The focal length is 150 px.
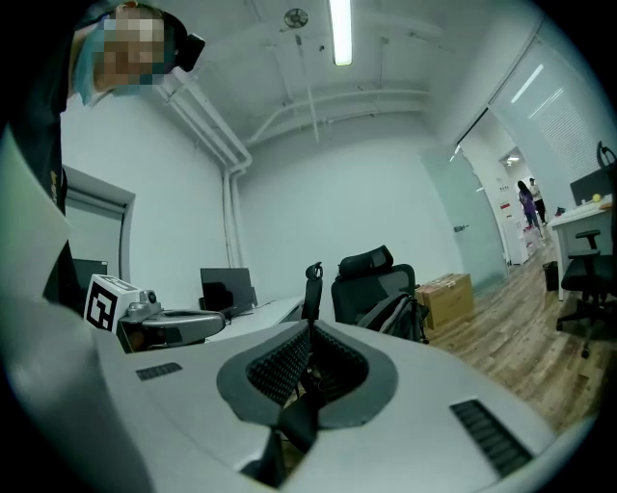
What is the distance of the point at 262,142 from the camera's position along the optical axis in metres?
2.31

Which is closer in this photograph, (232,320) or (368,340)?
(368,340)

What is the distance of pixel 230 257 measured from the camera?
1.66m

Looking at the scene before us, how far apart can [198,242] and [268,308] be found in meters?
0.98

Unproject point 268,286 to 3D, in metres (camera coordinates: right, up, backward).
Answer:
(-0.564, -0.503, -1.854)

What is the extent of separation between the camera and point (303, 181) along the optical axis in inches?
81.30

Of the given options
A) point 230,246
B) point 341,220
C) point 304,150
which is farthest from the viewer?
point 304,150

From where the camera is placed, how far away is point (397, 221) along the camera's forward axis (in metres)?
1.82

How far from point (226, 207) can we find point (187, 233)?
0.77 meters

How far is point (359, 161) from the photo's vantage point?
2.03m

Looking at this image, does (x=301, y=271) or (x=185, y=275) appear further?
(x=301, y=271)

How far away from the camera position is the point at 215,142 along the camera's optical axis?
142.3cm

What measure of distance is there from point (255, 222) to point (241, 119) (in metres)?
1.77

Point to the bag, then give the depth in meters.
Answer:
(397, 313), 0.319 meters

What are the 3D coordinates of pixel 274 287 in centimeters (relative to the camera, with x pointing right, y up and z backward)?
(-48.4, -51.1, -184.7)

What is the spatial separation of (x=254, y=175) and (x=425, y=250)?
9.256 feet

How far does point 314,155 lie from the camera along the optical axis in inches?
84.07

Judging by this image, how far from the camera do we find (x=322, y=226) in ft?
6.33
